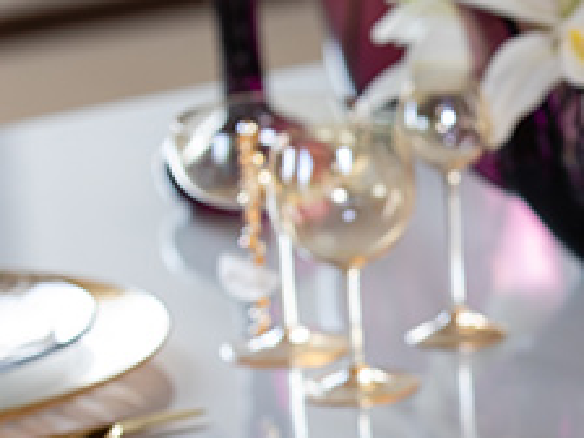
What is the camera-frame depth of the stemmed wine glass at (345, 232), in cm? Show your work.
Edge pixels: (339, 124), (379, 405)
Physical span across the line of sight ≈ 15.3 cm
Apparent span = √((379 - 339)² + (405 - 124)²) = 284 px
Focal length ≈ 4980 px
Distance = focal length · physical span / apparent span = 4980 · 15.3 / 284 = 268.3 cm
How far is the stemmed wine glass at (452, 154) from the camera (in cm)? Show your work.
Edge pixels: (449, 92), (456, 351)
Physical span across the line of sight ≈ 14.6 cm
Apparent span = √((456 - 449)² + (351 - 92)²) = 259 px
Distance = focal length · physical span / apparent span = 4980 · 14.6 / 259 = 280.7 cm
